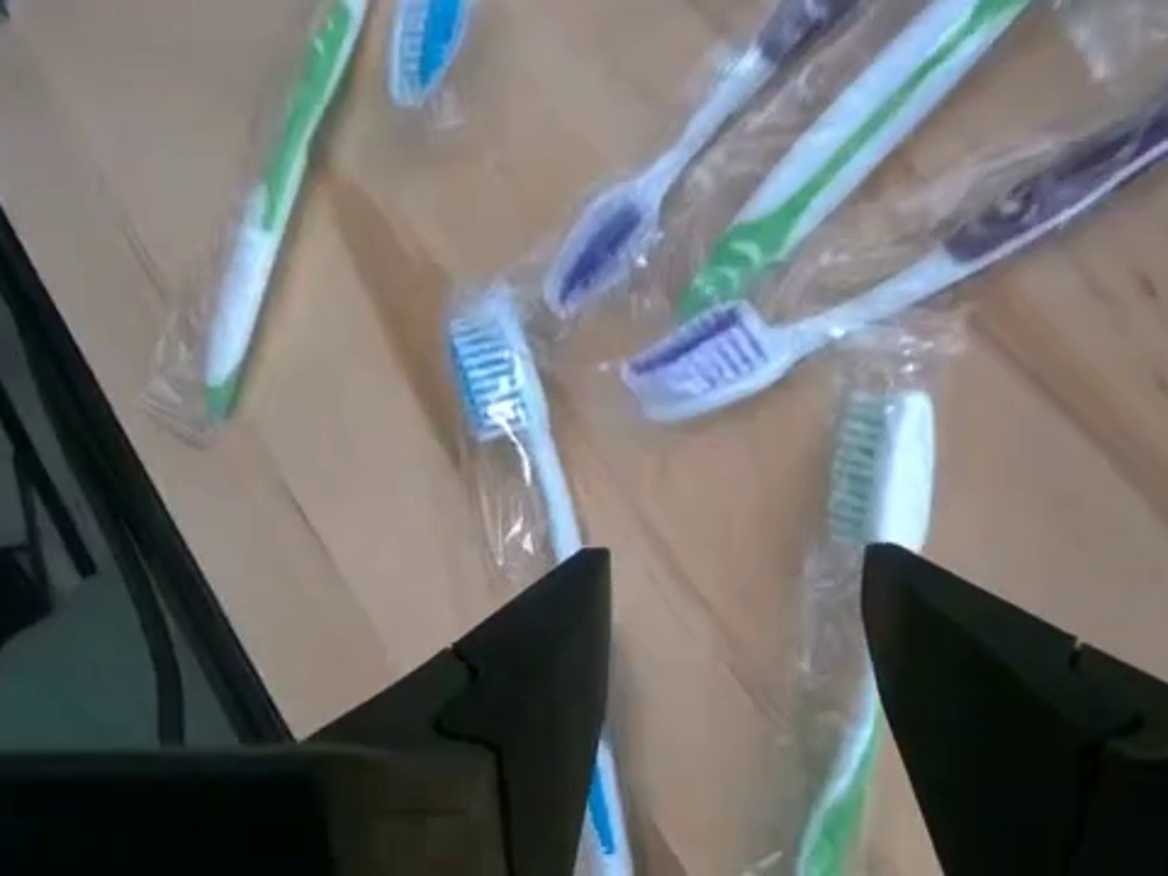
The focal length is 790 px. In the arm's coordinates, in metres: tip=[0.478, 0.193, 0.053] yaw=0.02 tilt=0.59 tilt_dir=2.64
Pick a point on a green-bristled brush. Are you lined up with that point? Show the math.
Green-bristled brush: at (865, 512)
Going straight down, the gripper lands at: (859, 515)
Offset right in the image ≈ 0.001 m
Offset up in the image ≈ 0.001 m
Image right, in the arm's axes = (cos(yaw), sin(yaw)) = (cos(0.02), sin(0.02)) = (1.000, 0.020)
Image up, in the arm's axes = (-sin(yaw), cos(yaw)) = (-0.020, 1.000)
Move = offset right × image right + offset up × image up = 0.001 × (1.000, 0.020) + 0.001 × (-0.020, 1.000) = (0.001, 0.001) m
Goal = tip + move = (0.478, 0.193) + (0.001, 0.001) = (0.479, 0.194) m
Distance to move = √(0.001² + 0.001²) = 0.001 m
Lined up (within 0.02 m)? 0.001 < 0.02, so yes
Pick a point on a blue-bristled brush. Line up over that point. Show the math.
Blue-bristled brush: at (507, 378)
Going straight down, the gripper lands at: (859, 515)
Offset right in the image ≈ -0.076 m
Offset up in the image ≈ 0.027 m
Image right, in the arm's axes = (cos(yaw), sin(yaw)) = (cos(0.02), sin(0.02)) = (1.000, 0.020)
Image up, in the arm's axes = (-sin(yaw), cos(yaw)) = (-0.020, 1.000)
Move = offset right × image right + offset up × image up = -0.076 × (1.000, 0.020) + 0.027 × (-0.020, 1.000) = (-0.077, 0.025) m
Goal = tip + move = (0.478, 0.193) + (-0.077, 0.025) = (0.401, 0.218) m
Distance to move = √((-0.077)² + 0.025²) = 0.081 m
Already lined up (within 0.02 m)? 0.081 ≥ 0.02, so no
